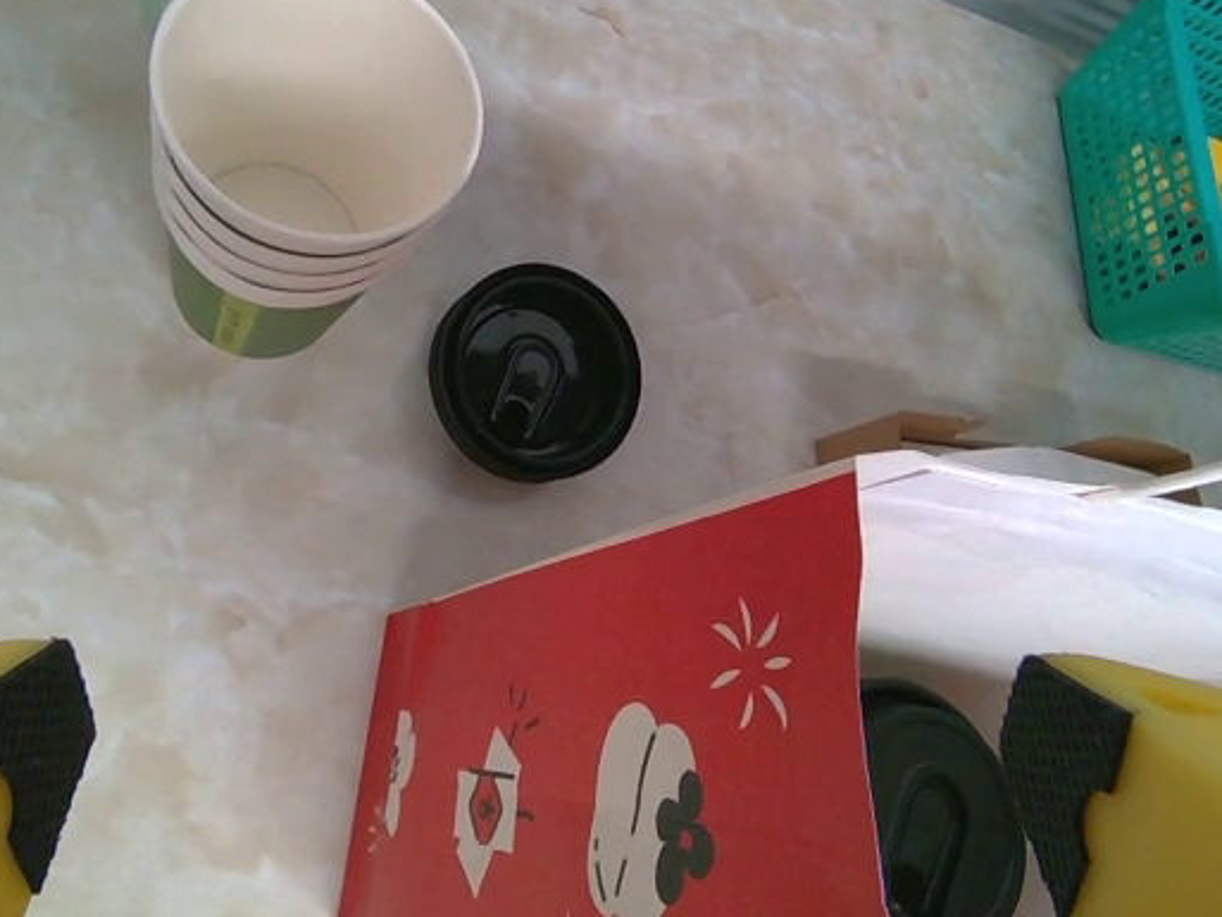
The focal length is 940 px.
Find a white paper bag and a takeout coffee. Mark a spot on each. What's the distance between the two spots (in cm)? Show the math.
White paper bag: pixel (625, 701), depth: about 19.2 cm
Takeout coffee: pixel (537, 370), depth: about 40.1 cm
Gap in the image plane: about 6.7 cm
Depth gap = 40.1 - 19.2 = 20.9 cm
Distance = sqrt(gap in the image plane^2 + depth gap^2) = sqrt(6.7^2 + 20.9^2) = 21.9 cm
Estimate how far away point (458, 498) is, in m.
0.39
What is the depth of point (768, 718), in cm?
15.3
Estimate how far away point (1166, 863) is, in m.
0.07
